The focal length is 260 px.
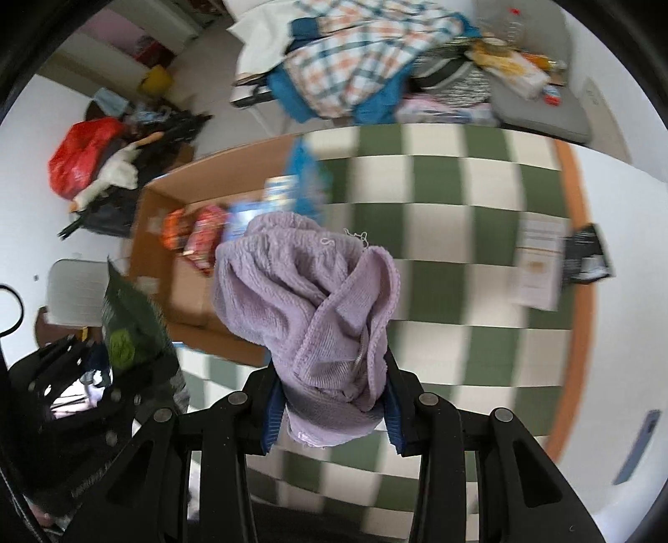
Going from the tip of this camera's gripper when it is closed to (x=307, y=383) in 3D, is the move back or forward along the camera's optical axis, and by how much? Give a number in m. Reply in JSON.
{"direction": "back", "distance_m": 0.041}

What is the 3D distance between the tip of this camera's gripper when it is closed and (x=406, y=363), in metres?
0.210

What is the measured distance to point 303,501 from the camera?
331 mm

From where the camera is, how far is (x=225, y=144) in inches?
58.60

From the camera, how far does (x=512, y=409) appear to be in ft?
0.816

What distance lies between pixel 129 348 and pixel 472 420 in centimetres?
16.9

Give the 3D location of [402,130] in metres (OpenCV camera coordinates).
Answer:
(0.107, -0.232, 0.331)

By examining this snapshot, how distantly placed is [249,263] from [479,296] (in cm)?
28.9

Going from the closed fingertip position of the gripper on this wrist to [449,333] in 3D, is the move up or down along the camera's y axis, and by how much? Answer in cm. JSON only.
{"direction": "down", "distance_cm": 2.5}

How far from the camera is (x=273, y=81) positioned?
2.551 feet

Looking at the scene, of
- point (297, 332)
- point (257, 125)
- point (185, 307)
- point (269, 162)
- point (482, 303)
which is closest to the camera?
point (297, 332)

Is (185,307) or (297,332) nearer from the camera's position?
(297,332)

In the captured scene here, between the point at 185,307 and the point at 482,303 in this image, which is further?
the point at 185,307

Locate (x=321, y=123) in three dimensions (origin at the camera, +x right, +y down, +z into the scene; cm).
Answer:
(-5.8, -89.0, 123.6)

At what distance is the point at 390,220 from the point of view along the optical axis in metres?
0.328

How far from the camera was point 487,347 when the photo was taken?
0.895 ft

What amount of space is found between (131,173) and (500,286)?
1.862 m

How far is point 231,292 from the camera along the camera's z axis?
8.7 cm

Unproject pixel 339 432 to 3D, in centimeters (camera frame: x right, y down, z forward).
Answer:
(0.3, 6.4, 9.8)

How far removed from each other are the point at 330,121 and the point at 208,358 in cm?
115.3

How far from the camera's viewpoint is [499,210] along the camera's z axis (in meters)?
0.278

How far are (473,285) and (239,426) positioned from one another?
0.986 ft

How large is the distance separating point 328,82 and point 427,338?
848mm

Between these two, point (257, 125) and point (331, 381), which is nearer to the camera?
point (331, 381)

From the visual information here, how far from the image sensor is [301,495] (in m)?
0.334

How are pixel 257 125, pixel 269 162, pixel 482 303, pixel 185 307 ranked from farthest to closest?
pixel 257 125 > pixel 185 307 > pixel 269 162 > pixel 482 303

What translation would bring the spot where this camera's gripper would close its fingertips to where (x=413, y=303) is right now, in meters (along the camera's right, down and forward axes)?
(0.101, -0.012, 0.181)
